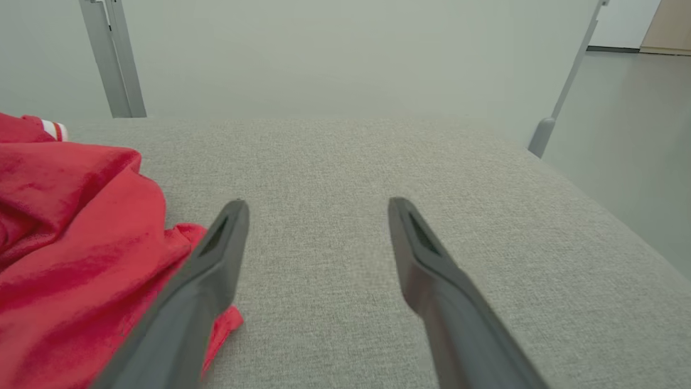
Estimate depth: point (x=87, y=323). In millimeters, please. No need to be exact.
151 mm.
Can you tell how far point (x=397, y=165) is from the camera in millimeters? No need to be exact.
373 mm.
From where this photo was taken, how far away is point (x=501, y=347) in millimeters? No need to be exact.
65 mm.
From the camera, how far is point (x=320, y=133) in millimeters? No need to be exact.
426 mm.
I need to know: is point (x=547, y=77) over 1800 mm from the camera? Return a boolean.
False
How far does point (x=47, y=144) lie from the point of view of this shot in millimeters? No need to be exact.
191 mm.
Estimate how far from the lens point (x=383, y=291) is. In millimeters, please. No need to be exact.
239 mm.
